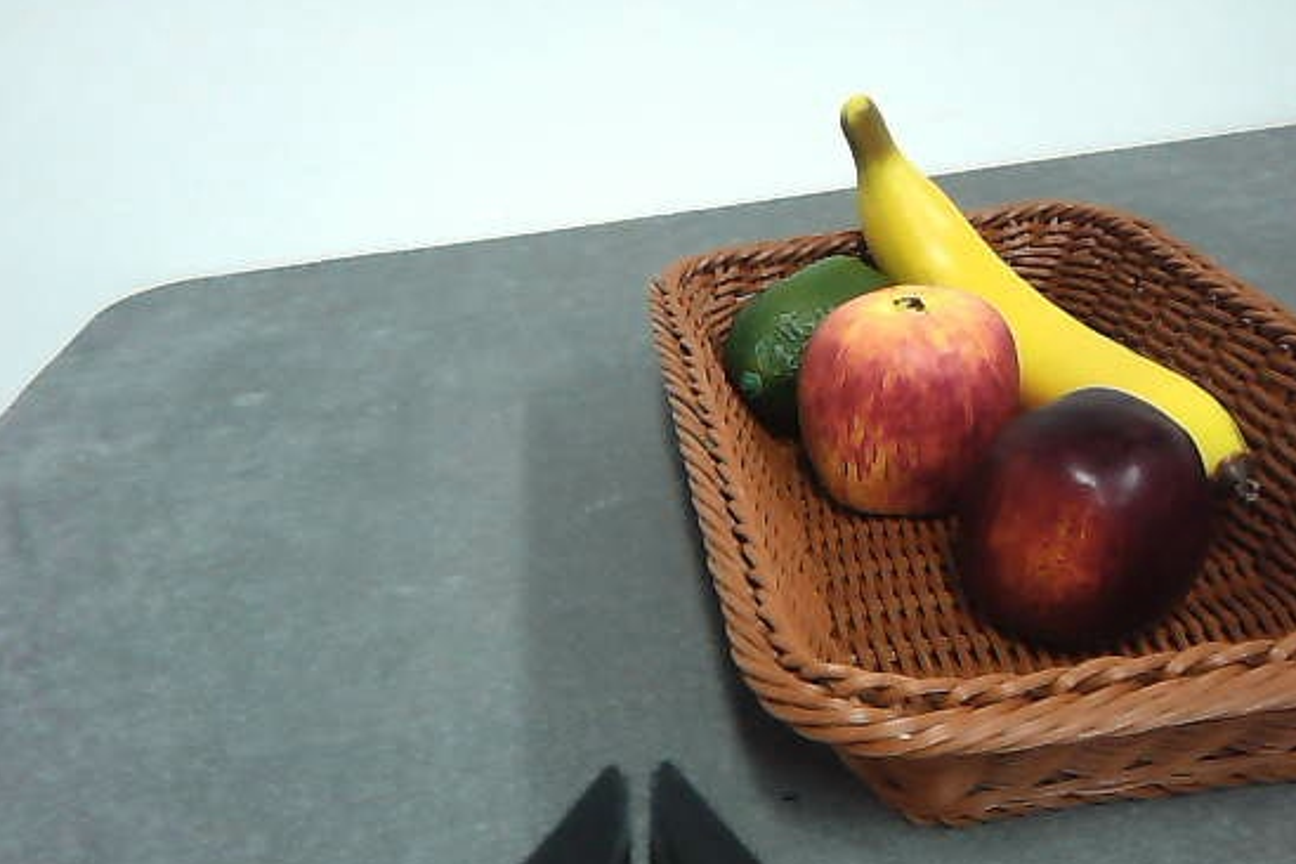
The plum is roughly 5.9 cm across.
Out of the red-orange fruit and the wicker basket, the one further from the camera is the red-orange fruit.
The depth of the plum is 26.4 cm.
